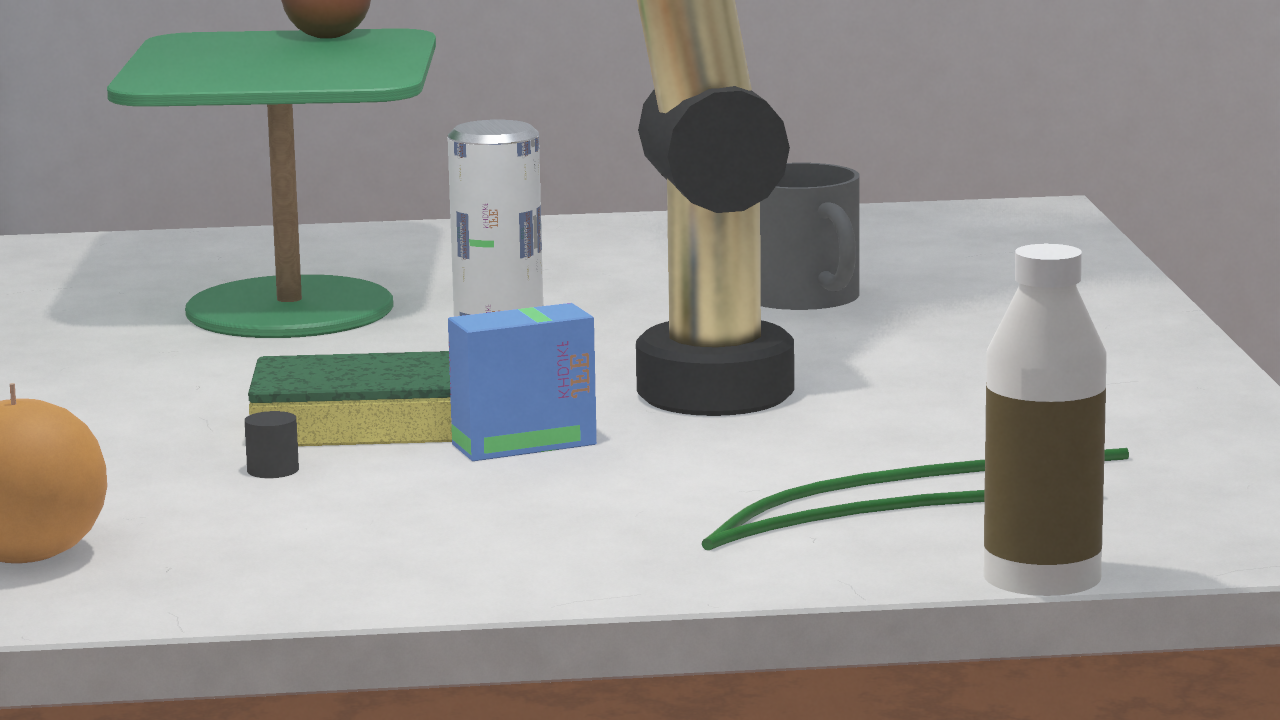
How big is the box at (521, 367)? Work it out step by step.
True size ≈ 7.6 cm
Edge pixels: (519, 309), (526, 453)
Size in the image = √((526 - 519)² + (453 - 309)²) = 144 px
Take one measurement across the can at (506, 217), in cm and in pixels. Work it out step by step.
True size ≈ 5.2 cm
Edge pixels: (450, 219), (540, 216)
Size in the image = √((540 - 450)² + (219 - 216)²) = 90 px
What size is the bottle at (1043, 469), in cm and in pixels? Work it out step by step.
True size ≈ 16.1 cm
Edge pixels: (1041, 595), (1048, 244)
Size in the image = √((1048 - 1041)² + (595 - 244)²) = 351 px
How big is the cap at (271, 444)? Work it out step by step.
True size ≈ 3.5 cm
Edge pixels: (270, 411), (273, 477)
Size in the image = √((273 - 270)² + (477 - 411)²) = 66 px
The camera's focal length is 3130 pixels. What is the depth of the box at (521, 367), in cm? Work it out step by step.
Depth = focal length · true size / size in the image = 3130 · 7.6 / 144 = 165.2 cm
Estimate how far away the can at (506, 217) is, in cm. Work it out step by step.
Depth = focal length · true size / size in the image = 3130 · 5.2 / 90 = 180.8 cm
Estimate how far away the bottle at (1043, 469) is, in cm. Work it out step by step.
Depth = focal length · true size / size in the image = 3130 · 16.1 / 351 = 143.6 cm
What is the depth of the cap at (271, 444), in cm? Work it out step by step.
Depth = focal length · true size / size in the image = 3130 · 3.5 / 66 = 166.0 cm
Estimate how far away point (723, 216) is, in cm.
170.5
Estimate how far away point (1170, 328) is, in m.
1.877
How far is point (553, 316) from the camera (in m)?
1.653
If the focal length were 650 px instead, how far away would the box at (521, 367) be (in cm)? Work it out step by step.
Depth = focal length · true size / size in the image = 650 · 7.6 / 144 = 34.3 cm
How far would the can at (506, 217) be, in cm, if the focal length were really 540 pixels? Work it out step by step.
Depth = focal length · true size / size in the image = 540 · 5.2 / 90 = 31.2 cm
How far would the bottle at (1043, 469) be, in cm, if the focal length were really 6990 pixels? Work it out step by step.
Depth = focal length · true size / size in the image = 6990 · 16.1 / 351 = 320.6 cm
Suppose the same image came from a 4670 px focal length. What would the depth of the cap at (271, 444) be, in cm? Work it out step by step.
Depth = focal length · true size / size in the image = 4670 · 3.5 / 66 = 247.7 cm
